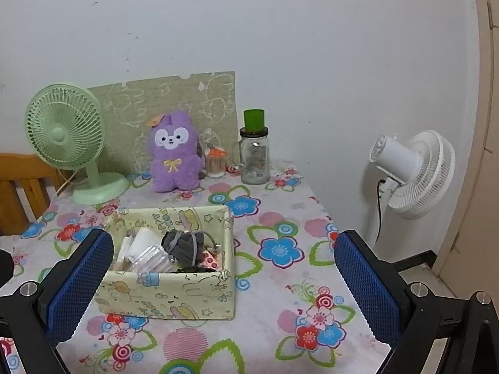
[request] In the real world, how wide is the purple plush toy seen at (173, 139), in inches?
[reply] 4.7 in
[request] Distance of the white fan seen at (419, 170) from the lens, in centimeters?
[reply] 62.6 cm
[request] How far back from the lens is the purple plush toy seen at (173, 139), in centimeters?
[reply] 68.7 cm
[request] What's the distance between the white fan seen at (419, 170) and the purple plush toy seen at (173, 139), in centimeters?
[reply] 70.9 cm
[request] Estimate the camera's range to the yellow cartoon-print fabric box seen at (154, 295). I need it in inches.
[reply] 11.4 in
